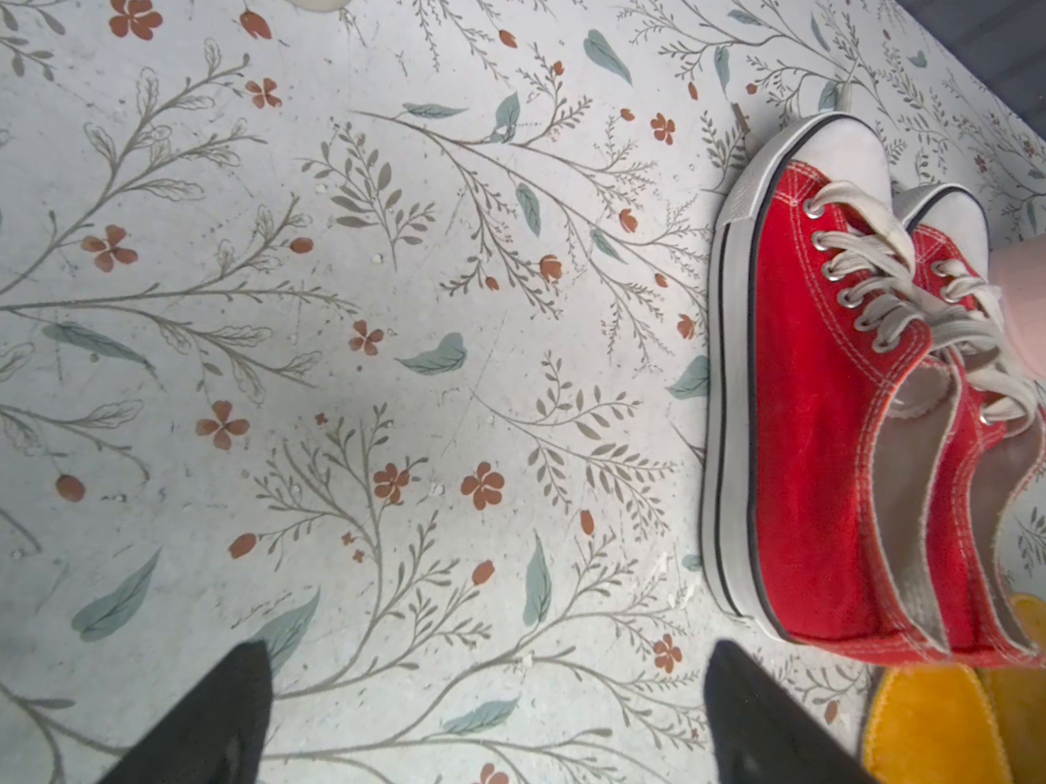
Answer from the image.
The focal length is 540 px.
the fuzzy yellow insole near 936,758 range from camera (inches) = 10.8
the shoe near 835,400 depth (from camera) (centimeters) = 21.3
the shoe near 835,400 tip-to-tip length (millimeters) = 238
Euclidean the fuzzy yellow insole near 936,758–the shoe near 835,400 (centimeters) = 20.9
